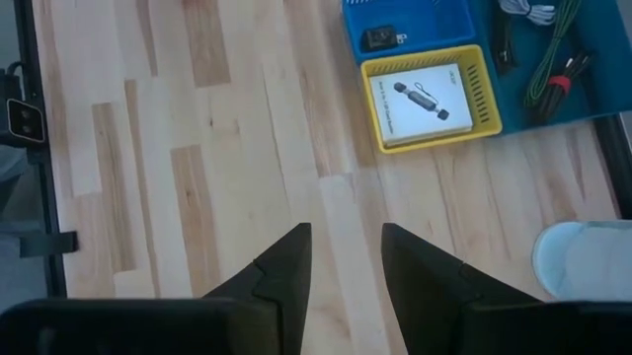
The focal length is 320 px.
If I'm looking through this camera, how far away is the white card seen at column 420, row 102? 39.6 centimetres
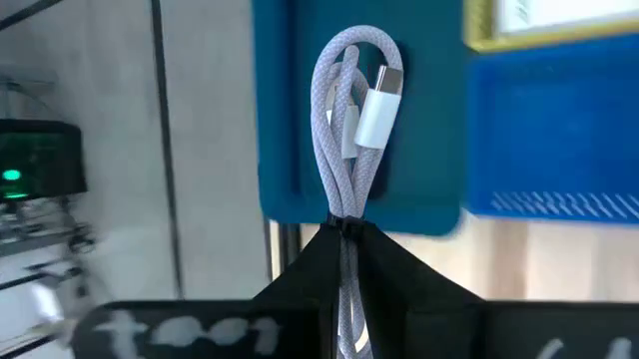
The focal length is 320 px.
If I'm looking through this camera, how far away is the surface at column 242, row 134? 150.1 centimetres
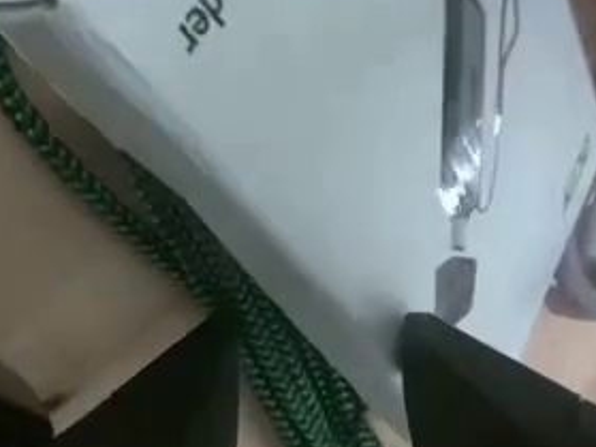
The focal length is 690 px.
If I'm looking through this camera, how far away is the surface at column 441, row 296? 11.1 centimetres
